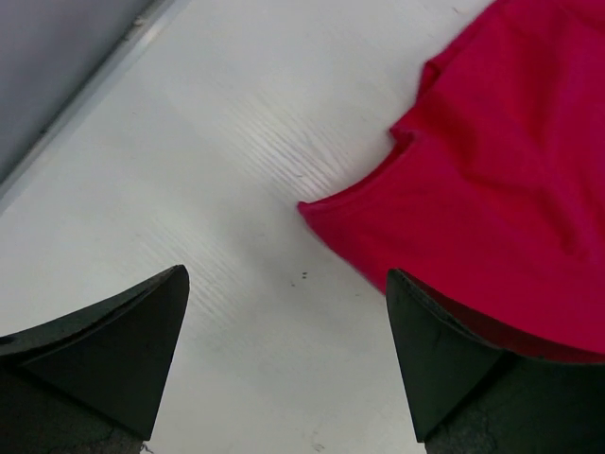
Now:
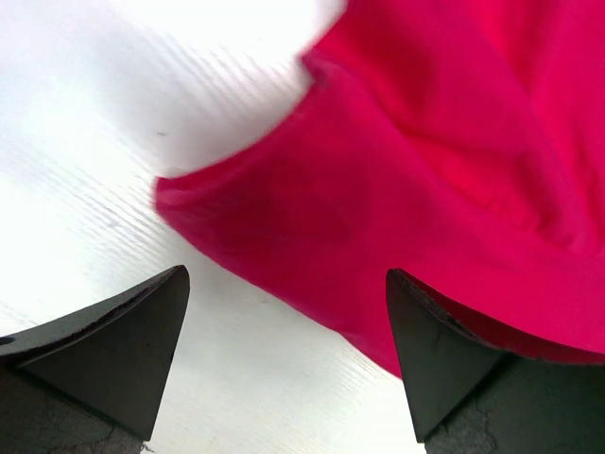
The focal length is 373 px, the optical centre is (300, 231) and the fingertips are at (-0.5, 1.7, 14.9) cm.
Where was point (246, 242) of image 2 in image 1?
[354, 245]
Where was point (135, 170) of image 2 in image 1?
[282, 198]
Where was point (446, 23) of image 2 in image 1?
[483, 107]
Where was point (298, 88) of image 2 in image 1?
[386, 148]
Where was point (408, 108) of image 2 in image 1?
[461, 159]
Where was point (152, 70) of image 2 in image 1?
[297, 137]
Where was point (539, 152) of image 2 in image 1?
[555, 190]
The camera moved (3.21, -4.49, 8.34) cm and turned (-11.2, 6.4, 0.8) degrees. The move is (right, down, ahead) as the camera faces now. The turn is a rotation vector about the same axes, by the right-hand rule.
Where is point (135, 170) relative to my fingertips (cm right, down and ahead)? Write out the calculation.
In image 1: (282, 198)
Lens distortion: small
Without the rotation = (282, 198) rotated by (11.2, -6.4, -0.8) degrees = (237, 122)
Disparity in x = 237 - 135 = 102 px
Pixels from centre = 237 - 300 = -63 px
Depth = (focal length · move right - pixels from centre · move ahead) / disparity = (373 · 3.21 - (-63) · 8.34) / 102 = (1197.33 - (-525.42)) / 102 = 1722.75 / 102 = 16.9 cm
Right of the camera = (x - centre x) · depth / focal length = (135 - 300) · 16.9 / 373 = -7.5 cm
Down from the camera = (y - centre y) · depth / focal length = (170 - 231) · 16.9 / 373 = -2.8 cm
From the fingertips = (right, down, depth) - fingertips = (-7.5, -2.8, 16.9) - (-0.5, 1.7, 14.9) = (-7.0, -4.5, 2.0) cm
If I closed now, would that point be between the fingertips? no
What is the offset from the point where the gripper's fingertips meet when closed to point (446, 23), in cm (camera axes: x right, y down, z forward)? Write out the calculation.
In image 1: (483, 107)
Lens distortion: small
Without the rotation = (483, 107) rotated by (11.2, -6.4, -0.8) degrees = (445, 25)
Disparity in y = 25 - 23 = 2 px, too small to triangulate
Estimated depth ≈ 15.9 cm
Right of the camera ≈ 6.3 cm
Down from the camera ≈ -9.0 cm
From the fingertips = (right, down, depth) - fingertips = (6.3, -9.0, 15.9) - (-0.5, 1.7, 14.9) = (6.8, -10.7, 1.0) cm
If I closed now, would that point be between the fingertips? no
